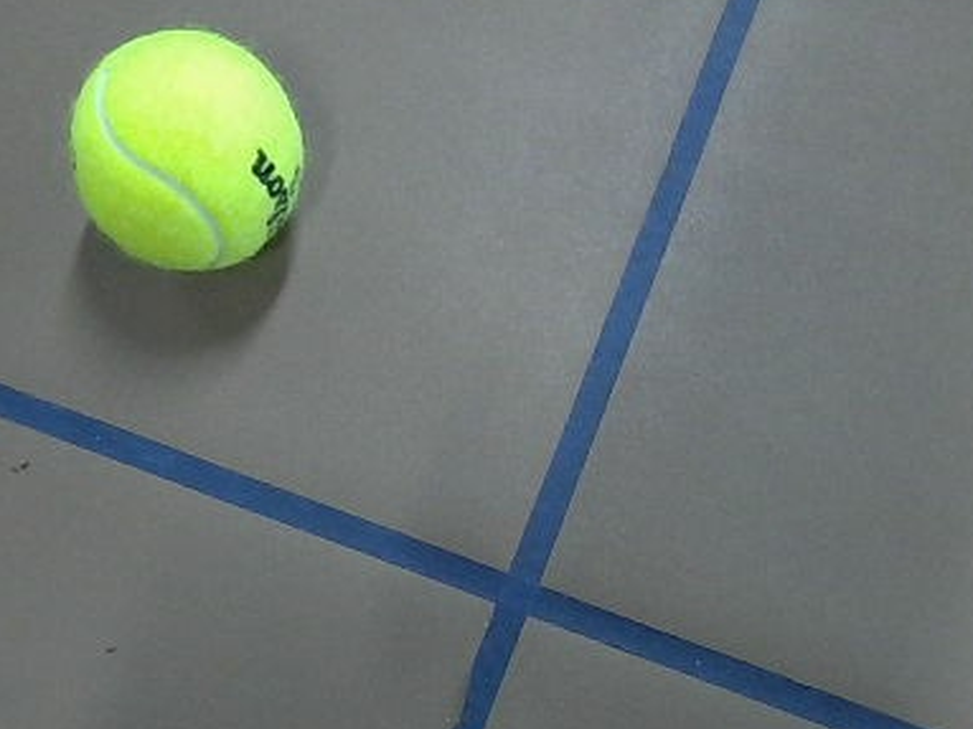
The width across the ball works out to 0.06 metres.
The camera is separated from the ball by 0.32 metres.
